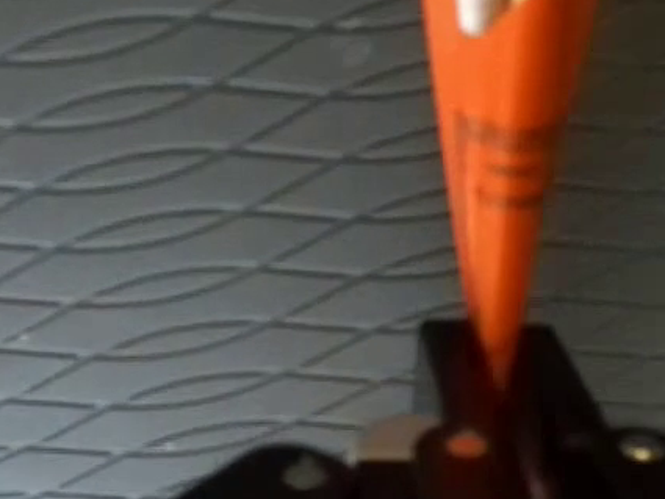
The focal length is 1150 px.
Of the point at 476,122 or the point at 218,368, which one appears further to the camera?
the point at 218,368

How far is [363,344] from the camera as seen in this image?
19.3 cm

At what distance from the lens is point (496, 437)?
0.433ft

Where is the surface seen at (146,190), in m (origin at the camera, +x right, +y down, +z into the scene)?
(-0.029, -0.009, 0.178)

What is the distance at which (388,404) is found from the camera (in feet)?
0.65

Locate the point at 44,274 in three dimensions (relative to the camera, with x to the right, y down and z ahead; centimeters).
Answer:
(-4.7, 0.4, 18.4)

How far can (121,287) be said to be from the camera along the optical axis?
186mm

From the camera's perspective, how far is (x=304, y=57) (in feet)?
0.56

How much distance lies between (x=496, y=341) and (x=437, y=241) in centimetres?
3.3

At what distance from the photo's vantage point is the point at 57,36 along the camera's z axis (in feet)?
0.55

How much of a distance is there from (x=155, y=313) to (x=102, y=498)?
0.04 meters

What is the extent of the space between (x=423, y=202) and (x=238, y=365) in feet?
0.14

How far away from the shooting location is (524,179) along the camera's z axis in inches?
5.56

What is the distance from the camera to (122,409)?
0.20 metres

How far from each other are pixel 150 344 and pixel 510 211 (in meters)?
0.07

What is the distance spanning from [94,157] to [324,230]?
0.124 feet

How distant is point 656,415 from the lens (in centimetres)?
20.2

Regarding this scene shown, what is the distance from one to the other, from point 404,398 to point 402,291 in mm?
21

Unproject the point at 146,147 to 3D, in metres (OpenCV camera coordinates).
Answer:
(-0.029, -0.016, 0.176)
